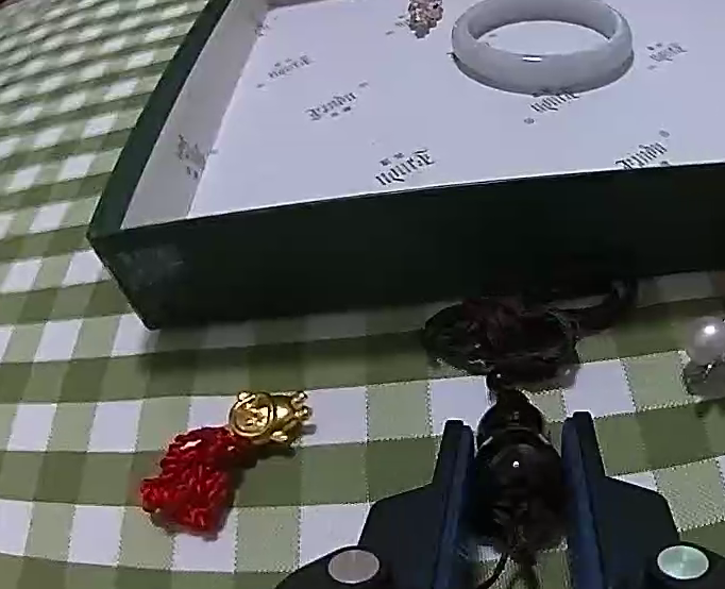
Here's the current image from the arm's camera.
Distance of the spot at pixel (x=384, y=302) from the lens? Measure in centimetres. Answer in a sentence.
The distance from the camera to the spot at pixel (x=384, y=302) is 16.1 centimetres.

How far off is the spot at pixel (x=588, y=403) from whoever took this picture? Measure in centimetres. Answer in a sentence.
The spot at pixel (x=588, y=403) has a depth from the camera of 13.3 centimetres.

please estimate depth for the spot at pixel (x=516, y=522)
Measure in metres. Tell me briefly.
The depth of the spot at pixel (x=516, y=522) is 0.112 metres.

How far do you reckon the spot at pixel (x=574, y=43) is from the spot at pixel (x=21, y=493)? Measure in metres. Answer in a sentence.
The distance separating the spot at pixel (x=574, y=43) and the spot at pixel (x=21, y=493) is roughly 0.242 metres.

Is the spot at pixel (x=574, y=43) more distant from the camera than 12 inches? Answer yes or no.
no

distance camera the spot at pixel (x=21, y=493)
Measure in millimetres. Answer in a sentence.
The spot at pixel (x=21, y=493) has a depth from the camera of 145 millimetres.

